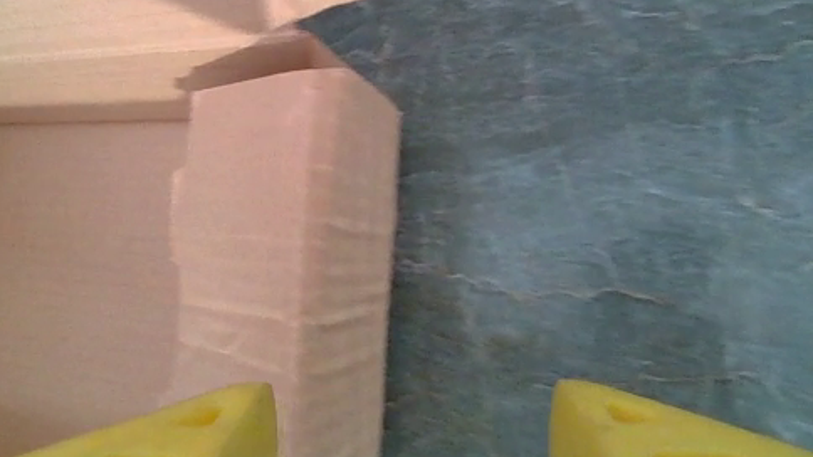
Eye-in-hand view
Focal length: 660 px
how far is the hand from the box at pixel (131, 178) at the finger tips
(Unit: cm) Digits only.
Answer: 12.1
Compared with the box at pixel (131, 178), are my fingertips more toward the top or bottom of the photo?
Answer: bottom
